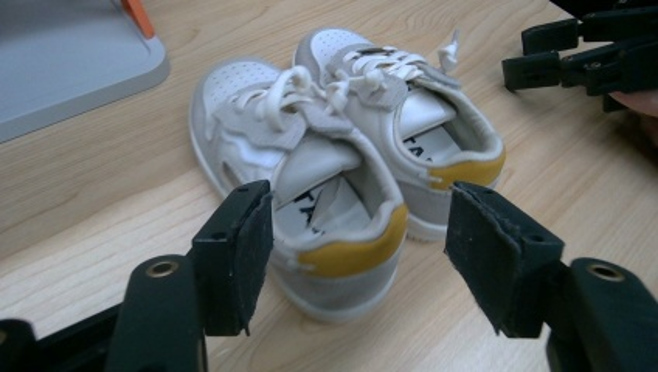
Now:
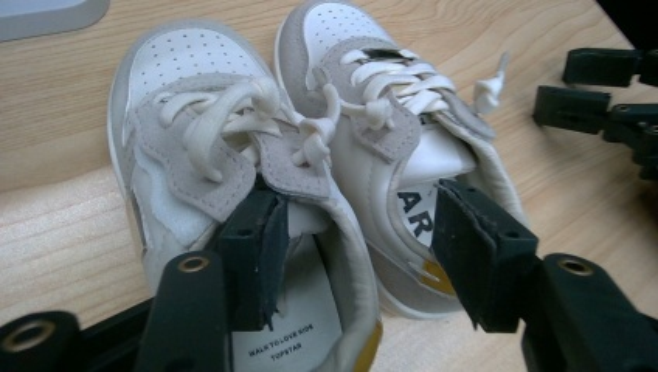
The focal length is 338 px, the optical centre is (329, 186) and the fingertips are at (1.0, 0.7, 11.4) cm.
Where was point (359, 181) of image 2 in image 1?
[372, 130]
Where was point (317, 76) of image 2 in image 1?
[329, 70]
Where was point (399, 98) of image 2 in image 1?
[388, 72]
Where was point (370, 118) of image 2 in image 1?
[369, 83]
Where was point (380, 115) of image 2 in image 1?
[376, 79]
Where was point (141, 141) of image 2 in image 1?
[226, 125]
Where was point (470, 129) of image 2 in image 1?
[442, 82]
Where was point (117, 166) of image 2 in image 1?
[203, 159]
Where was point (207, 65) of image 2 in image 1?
[253, 80]
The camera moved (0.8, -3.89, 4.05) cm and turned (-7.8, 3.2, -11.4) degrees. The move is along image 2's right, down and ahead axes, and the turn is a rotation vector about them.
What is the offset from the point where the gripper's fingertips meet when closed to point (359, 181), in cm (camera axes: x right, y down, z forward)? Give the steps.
Same point in image 1: (372, 130)
Lens distortion: small
Corrected for the turn = (372, 130) rotated by (7.8, -3.2, 11.4) degrees = (369, 90)
Parallax in y = 90 - 181 = -91 px
Pixels from centre = 90 - 186 = -96 px
Depth = (focal length * move down - pixels from centre * move ahead) / parallax = (338 * (-3.89) - (-96) * 4.05) / (-91) = (-1314.82 - (-388.8)) / (-91) = -926.02 / (-91) = 10.2 cm
Right of the camera = (x - centre x) * depth / focal length = (359 - 329) * 10.2 / 338 = 0.9 cm
Down from the camera = (y - centre y) * depth / focal length = (181 - 186) * 10.2 / 338 = -0.2 cm
From the fingertips = (right, down, depth) - fingertips = (0.9, -0.2, 10.2) - (1.0, 0.7, 11.4) = (-0.1, -0.9, -1.2) cm
Is that point where the fingertips would close? maybe
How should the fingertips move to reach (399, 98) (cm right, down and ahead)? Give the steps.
Same point in image 1: (388, 72)
Lens distortion: small
Corrected for the turn = (388, 72) rotated by (7.8, -3.2, 11.4) degrees = (398, 33)
Parallax in y = 33 - 98 = -65 px
Pixels from centre = 33 - 186 = -153 px
Depth = (focal length * move down - pixels from centre * move ahead) / parallax = (338 * (-3.89) - (-153) * 4.05) / (-65) = (-1314.82 - (-619.65)) / (-65) = -695.17 / (-65) = 10.7 cm
Right of the camera = (x - centre x) * depth / focal length = (399 - 329) * 10.7 / 338 = 2.2 cm
Down from the camera = (y - centre y) * depth / focal length = (98 - 186) * 10.7 / 338 = -2.8 cm
From the fingertips = (right, down, depth) - fingertips = (2.2, -2.8, 10.7) - (1.0, 0.7, 11.4) = (1.2, -3.5, -0.7) cm
Is that point where the fingertips would close? no
